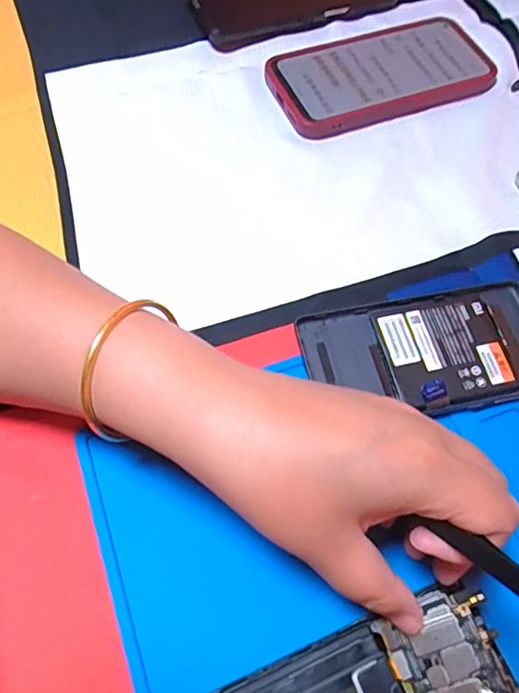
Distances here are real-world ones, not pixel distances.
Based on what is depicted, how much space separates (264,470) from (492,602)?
138 mm

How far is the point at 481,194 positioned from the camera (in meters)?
0.358

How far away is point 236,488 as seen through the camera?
202mm

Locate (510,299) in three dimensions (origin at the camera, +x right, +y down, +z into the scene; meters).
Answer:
(0.146, -0.027, 0.316)

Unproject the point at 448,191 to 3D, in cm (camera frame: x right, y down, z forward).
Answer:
(12.5, -10.3, 36.0)

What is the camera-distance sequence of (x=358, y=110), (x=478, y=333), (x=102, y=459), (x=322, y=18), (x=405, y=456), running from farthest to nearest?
(x=322, y=18) → (x=358, y=110) → (x=478, y=333) → (x=102, y=459) → (x=405, y=456)

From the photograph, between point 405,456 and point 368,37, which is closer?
point 405,456

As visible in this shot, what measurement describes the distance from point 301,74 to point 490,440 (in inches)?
10.95

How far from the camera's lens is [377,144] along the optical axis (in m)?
0.379

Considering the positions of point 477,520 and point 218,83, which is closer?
point 477,520

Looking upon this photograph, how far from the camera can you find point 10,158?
1.345 ft

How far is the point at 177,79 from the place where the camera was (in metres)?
0.411

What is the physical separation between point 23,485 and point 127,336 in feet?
0.349

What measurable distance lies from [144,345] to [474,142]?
11.49 inches

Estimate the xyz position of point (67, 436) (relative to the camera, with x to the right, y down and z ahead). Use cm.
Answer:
(-9.8, 4.6, 27.7)

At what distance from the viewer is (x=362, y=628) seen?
0.240m

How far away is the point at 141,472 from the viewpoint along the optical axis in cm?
26.7

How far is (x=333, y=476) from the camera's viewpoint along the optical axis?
0.648 feet

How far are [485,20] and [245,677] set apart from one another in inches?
19.78

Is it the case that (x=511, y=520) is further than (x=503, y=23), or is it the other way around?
(x=503, y=23)

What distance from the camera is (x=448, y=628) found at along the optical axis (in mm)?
227

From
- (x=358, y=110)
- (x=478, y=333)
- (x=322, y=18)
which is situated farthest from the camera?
(x=322, y=18)

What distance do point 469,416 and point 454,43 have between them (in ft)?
0.970
